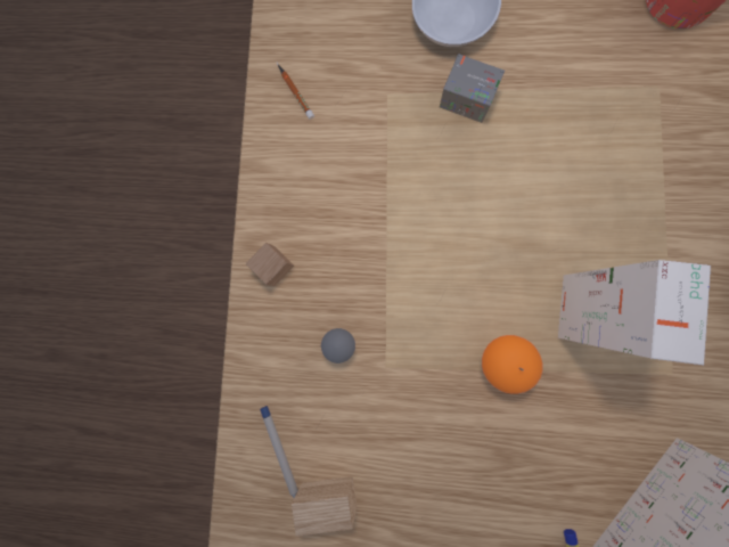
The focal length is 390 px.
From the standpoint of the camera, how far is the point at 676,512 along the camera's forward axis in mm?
425

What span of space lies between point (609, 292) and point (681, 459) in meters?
0.246

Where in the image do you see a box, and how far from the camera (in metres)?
(471, 88), 0.491 metres

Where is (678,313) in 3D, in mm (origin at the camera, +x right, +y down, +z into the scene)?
(258, 33, 321)

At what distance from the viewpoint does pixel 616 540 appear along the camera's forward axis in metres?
0.464

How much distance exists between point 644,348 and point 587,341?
0.323 feet

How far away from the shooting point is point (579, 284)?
46.4 cm

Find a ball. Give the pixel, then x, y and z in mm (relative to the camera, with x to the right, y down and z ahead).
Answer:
(337, 345), at (-33, 90, 486)

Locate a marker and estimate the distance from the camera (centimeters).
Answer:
[279,450], 51.6 centimeters

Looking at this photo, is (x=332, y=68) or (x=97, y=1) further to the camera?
(x=97, y=1)

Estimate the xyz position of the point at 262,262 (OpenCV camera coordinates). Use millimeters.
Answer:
(-132, -14, 507)

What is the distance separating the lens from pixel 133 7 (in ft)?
4.603

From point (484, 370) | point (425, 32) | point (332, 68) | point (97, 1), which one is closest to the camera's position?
point (484, 370)

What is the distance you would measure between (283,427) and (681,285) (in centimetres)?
46.9

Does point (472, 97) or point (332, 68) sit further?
point (332, 68)

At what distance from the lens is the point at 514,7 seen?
54.5 cm

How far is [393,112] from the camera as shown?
546 mm

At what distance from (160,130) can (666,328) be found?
1.514m

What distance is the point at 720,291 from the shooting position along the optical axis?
497 millimetres

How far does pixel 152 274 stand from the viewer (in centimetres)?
132.5
